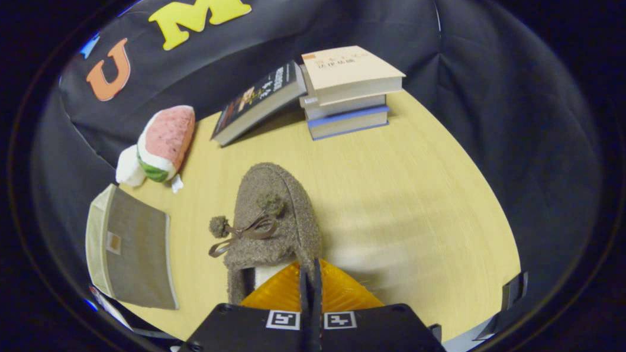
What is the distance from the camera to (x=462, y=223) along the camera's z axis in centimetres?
20.2

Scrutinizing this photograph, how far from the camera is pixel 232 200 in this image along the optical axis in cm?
33.3

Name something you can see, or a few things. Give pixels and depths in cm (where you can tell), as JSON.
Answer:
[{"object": "brown slipper", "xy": [271, 222]}, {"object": "wooden table", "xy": [408, 198], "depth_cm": 25.4}]

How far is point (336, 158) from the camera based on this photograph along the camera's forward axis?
0.335 meters

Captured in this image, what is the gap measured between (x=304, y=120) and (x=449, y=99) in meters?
0.669

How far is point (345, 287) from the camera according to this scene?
0.312 feet

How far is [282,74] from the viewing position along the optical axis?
0.380 metres

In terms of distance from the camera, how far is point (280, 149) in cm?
38.6

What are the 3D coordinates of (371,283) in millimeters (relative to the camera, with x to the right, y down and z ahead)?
(72, 155, 194)

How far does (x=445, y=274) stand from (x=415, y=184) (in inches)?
6.42

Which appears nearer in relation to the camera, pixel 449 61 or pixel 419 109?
pixel 419 109

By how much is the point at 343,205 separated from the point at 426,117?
297 mm

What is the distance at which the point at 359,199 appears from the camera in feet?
0.900

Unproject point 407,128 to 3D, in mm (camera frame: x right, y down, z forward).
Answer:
(191, -112, 341)

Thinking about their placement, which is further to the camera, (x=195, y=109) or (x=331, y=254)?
(x=195, y=109)

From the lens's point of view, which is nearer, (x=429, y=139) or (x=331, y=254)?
(x=331, y=254)

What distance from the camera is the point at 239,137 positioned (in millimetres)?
459

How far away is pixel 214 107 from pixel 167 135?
32.3 centimetres
